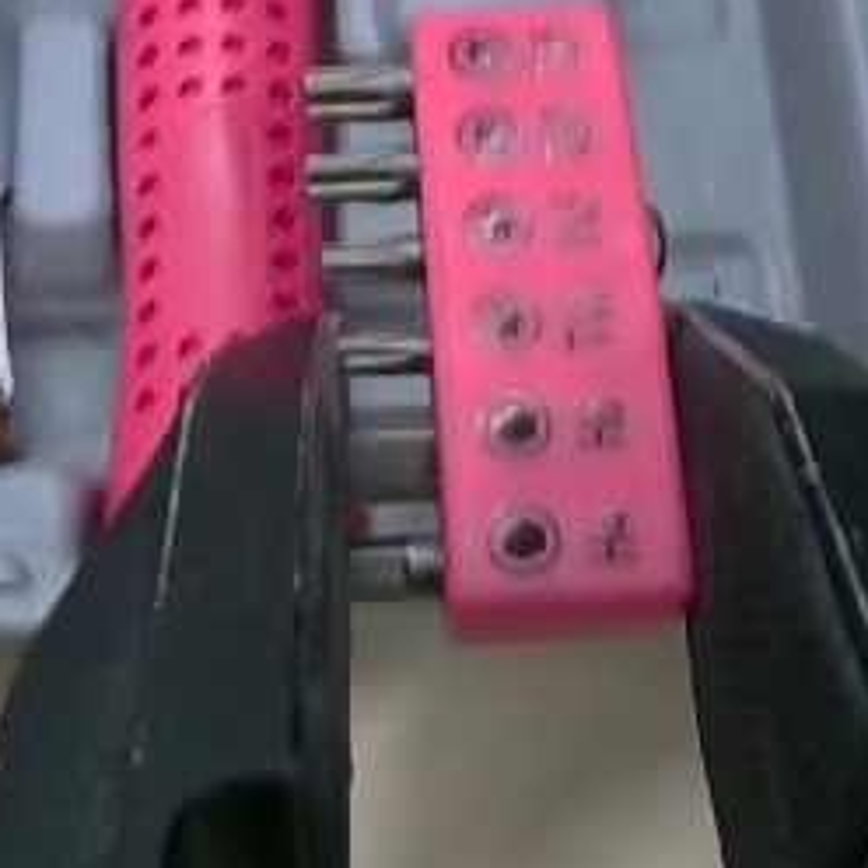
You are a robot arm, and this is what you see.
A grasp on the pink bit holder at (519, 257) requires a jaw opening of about 1.6 cm.
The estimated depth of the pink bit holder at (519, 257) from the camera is 9.5 cm.
